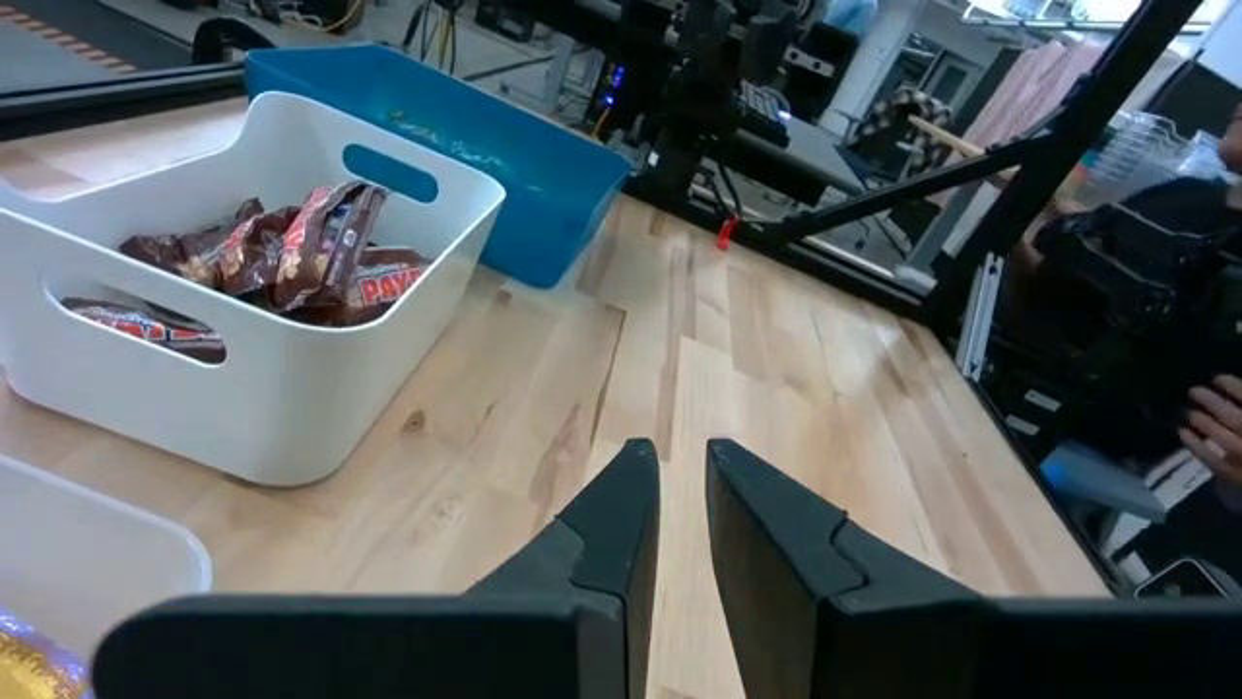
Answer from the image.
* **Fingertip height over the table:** 143 mm
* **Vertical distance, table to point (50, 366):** 25 mm
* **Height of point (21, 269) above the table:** 65 mm
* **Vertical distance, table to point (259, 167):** 44 mm
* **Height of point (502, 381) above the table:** 0 mm
